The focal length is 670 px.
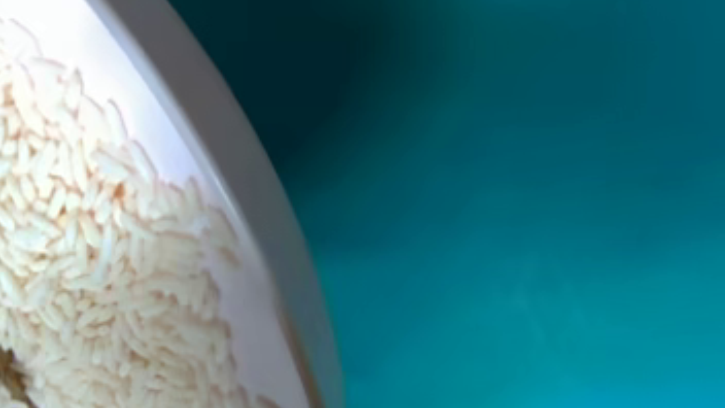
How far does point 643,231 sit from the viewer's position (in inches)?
6.38

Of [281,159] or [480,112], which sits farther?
[281,159]

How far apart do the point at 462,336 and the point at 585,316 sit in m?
0.035

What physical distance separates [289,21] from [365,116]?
3.1 cm

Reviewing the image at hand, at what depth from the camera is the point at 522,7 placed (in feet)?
0.496

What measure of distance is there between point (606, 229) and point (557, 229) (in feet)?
0.038

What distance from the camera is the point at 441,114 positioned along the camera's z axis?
167 mm

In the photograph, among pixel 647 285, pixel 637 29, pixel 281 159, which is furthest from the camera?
pixel 281 159

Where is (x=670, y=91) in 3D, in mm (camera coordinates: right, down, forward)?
(67, -25, 148)

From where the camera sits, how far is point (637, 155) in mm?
156

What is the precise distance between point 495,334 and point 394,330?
0.030 metres

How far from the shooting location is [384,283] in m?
0.192

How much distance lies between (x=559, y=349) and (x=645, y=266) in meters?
0.034

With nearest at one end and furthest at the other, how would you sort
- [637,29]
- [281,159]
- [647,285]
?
[637,29] → [647,285] → [281,159]

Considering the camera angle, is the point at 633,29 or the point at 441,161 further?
the point at 441,161

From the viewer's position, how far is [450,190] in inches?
6.87

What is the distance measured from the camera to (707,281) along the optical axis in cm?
16.2

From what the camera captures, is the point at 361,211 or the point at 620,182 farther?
the point at 361,211

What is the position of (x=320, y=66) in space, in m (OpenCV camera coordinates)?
(-0.011, -0.035, 0.172)

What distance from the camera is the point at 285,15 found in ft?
0.557

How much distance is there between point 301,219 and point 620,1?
99 mm

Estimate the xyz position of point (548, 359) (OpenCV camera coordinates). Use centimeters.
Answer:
(5.1, 4.3, 18.5)

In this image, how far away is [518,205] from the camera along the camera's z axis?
0.170 meters
